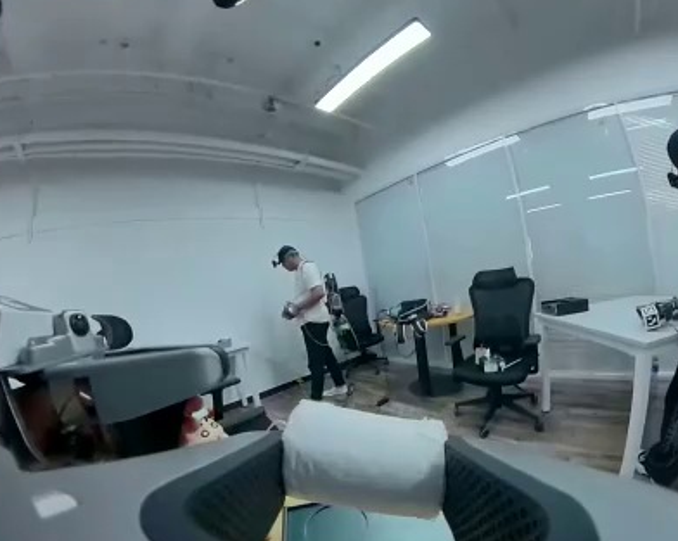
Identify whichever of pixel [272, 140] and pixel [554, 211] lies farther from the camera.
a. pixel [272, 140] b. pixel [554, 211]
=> a. pixel [272, 140]
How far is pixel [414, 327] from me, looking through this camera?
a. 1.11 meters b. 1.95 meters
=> b. 1.95 meters
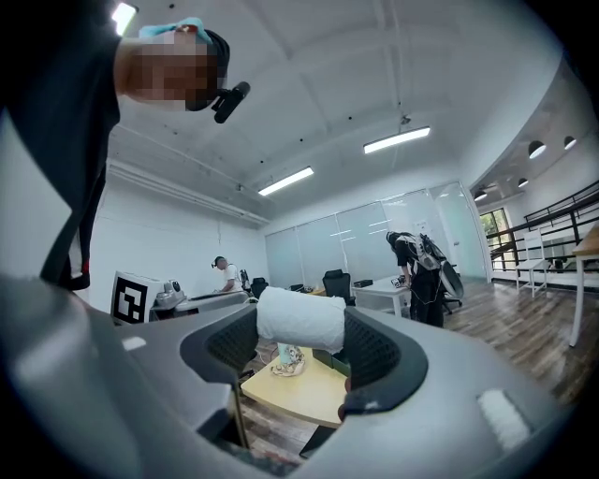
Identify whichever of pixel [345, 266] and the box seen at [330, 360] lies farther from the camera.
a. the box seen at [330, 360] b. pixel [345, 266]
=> b. pixel [345, 266]
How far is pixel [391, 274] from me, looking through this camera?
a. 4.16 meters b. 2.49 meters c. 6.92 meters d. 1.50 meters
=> b. 2.49 meters
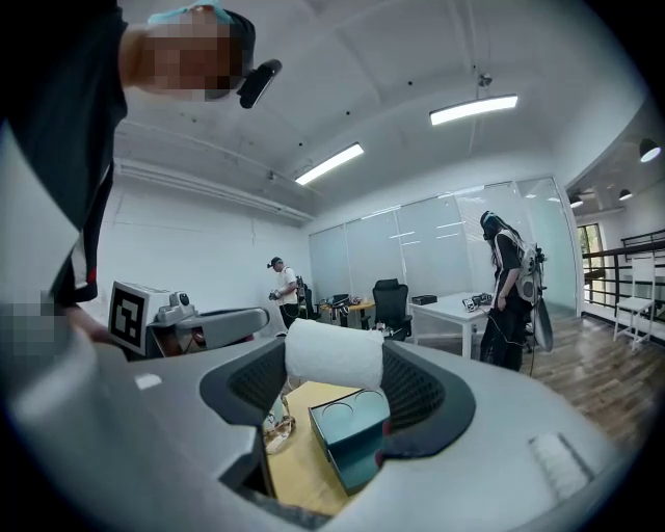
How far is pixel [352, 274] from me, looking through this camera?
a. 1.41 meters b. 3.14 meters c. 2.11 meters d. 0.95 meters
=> b. 3.14 meters
